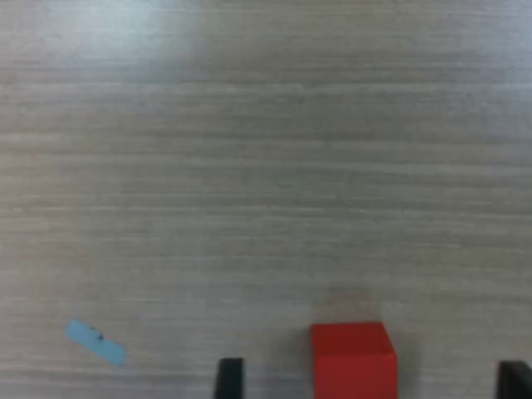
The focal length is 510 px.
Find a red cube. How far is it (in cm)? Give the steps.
Position in the image: (355, 357)
Endpoints: (314, 360), (396, 360)
Size in the image = 396 − 314 = 82 px
Actual size ≈ 2.5 cm
Distance from the camera = focal length × actual size ÷ size in the image = 510 × 2.5 ÷ 82 = 15.5 cm
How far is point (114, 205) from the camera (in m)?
0.18
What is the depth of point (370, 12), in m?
0.16
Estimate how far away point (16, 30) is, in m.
0.17
